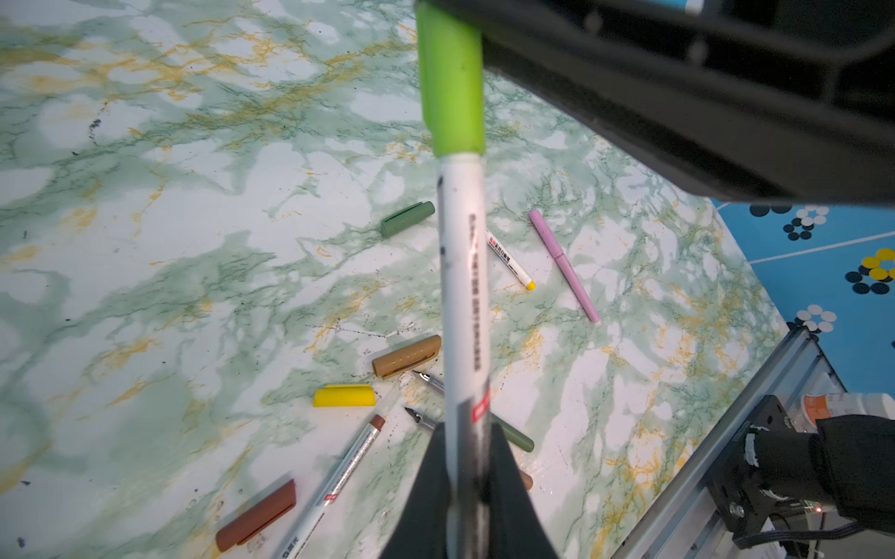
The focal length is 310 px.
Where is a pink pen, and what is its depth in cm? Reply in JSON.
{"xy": [554, 249], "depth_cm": 35.9}
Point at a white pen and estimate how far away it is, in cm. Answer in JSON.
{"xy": [495, 245], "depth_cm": 33.2}
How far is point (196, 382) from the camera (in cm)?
20.1
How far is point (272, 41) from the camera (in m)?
0.312
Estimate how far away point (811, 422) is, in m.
0.445
